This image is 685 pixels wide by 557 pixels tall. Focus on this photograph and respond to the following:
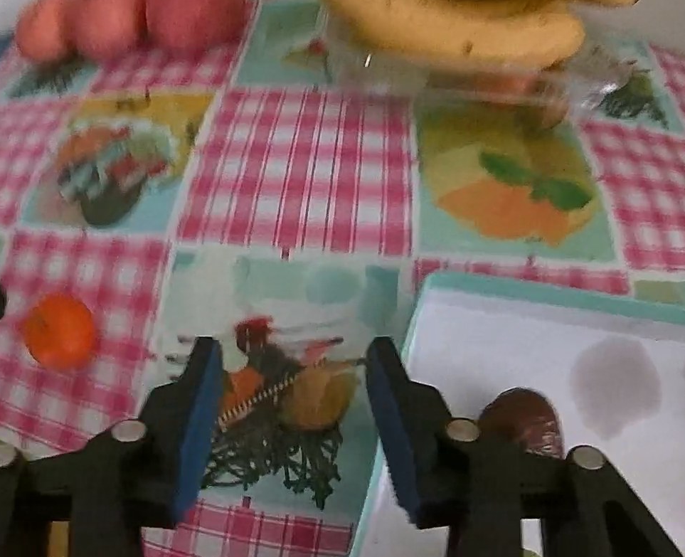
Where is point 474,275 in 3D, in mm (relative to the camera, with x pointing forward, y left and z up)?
(176, -55, 0)

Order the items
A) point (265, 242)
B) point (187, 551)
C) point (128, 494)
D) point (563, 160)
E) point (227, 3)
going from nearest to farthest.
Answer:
point (128, 494), point (187, 551), point (265, 242), point (563, 160), point (227, 3)

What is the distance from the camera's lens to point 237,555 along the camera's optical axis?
15.8cm

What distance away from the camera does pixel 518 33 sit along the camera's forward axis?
0.20 metres

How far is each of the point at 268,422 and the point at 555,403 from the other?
130 mm

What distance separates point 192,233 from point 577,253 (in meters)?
0.20

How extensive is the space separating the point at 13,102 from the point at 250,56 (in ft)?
0.72

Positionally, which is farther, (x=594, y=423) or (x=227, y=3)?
(x=227, y=3)

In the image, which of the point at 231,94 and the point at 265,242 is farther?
the point at 231,94

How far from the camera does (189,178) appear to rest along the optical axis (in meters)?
0.23

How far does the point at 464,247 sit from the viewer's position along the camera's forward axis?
210mm

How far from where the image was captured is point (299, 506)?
168mm

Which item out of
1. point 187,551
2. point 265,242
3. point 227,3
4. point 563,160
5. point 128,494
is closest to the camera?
point 128,494

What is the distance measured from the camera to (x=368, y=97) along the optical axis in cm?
26.2

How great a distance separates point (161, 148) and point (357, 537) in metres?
0.23

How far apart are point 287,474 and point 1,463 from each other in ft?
0.43

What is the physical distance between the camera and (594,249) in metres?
0.21

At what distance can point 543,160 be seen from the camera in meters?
0.23

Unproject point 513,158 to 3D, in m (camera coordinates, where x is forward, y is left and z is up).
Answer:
(0.235, -0.101, 0.067)

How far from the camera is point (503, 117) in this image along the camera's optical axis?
251 millimetres

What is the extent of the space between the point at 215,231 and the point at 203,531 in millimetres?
148

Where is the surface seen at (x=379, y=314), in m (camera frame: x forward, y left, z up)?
(0.201, -0.017, -0.017)

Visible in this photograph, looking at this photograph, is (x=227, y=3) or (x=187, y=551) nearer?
(x=187, y=551)
